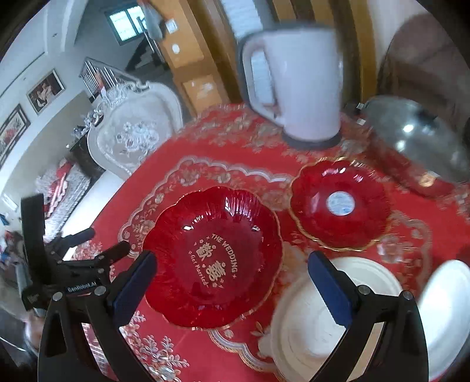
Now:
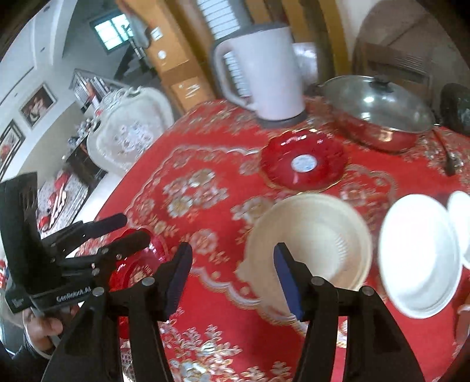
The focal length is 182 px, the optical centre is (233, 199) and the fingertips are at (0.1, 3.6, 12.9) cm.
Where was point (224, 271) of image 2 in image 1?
[240, 330]
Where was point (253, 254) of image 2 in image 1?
[279, 325]
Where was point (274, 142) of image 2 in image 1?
[308, 172]
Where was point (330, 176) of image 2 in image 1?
[369, 225]
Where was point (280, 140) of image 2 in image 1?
[314, 170]
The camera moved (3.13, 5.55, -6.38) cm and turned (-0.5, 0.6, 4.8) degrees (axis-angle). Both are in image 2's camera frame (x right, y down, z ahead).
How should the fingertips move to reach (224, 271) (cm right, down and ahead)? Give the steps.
Same point in image 1: (240, 330)
Lens distortion: too large to triangulate
Depth ~ 24.4 cm
Right of the camera ~ -1.2 cm
Down from the camera ~ 10.2 cm
Offset = (right, down, depth) - fingertips = (-1.2, 10.2, 24.4) - (0.1, 3.6, 12.9) = (-1.3, 6.6, 11.5) cm
If I closed now, would that point be between the fingertips? no
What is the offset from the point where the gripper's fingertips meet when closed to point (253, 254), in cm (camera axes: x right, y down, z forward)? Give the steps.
Same point in image 1: (279, 325)
Lens distortion: too large to triangulate
Depth ~ 20.0 cm
Right of the camera ~ 2.3 cm
Down from the camera ~ 6.2 cm
Offset = (right, down, depth) - fingertips = (2.3, 6.2, 20.0) - (0.1, 3.6, 12.9) = (2.2, 2.6, 7.1) cm
If I closed now, would that point be between the fingertips? no
